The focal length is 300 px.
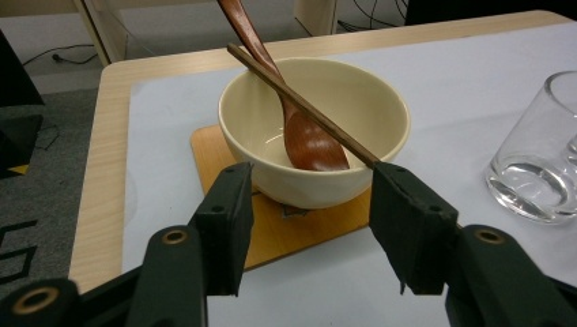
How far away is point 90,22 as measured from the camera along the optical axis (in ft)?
4.311

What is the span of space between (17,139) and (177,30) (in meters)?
1.176

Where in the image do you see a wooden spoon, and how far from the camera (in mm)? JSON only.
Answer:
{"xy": [309, 146], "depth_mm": 203}

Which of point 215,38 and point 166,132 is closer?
point 166,132

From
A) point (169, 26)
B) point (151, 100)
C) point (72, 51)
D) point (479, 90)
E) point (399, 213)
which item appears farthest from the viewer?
point (169, 26)

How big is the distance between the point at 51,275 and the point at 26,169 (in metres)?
0.491

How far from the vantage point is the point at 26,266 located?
2.729 ft

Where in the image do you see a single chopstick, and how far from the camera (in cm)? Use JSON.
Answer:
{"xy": [300, 102], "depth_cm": 18.1}

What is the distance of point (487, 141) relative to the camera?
27.6cm

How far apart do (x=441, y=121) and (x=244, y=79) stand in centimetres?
20.4

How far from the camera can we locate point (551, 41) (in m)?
0.434

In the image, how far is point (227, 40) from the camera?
74.53 inches

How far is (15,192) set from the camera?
100.4 cm

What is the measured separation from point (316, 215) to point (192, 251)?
0.153m

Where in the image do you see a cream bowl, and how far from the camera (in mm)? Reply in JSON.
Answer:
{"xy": [272, 169], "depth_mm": 155}

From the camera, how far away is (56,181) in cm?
104.1

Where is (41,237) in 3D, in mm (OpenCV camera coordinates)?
(-752, 224, 893)

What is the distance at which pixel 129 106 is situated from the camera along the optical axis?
0.295 metres

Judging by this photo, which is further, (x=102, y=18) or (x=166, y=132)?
(x=102, y=18)

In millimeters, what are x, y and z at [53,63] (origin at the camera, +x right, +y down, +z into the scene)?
(-1281, -552, 1601)

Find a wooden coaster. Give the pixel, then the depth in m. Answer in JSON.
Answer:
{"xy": [300, 228], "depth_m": 0.203}
